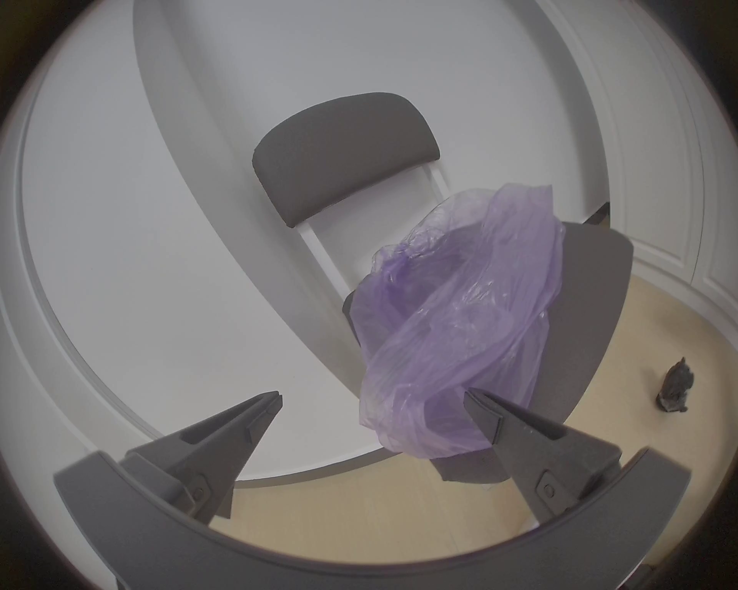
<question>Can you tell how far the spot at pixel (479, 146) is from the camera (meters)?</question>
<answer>0.452</answer>
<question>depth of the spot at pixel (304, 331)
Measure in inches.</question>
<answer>11.7</answer>
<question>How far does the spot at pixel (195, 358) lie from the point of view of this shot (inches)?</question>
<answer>9.9</answer>
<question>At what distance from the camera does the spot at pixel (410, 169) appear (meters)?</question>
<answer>0.399</answer>
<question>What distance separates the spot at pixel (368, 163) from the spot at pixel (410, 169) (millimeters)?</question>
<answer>112</answer>
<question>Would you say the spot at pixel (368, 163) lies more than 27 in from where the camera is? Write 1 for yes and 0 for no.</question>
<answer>0</answer>
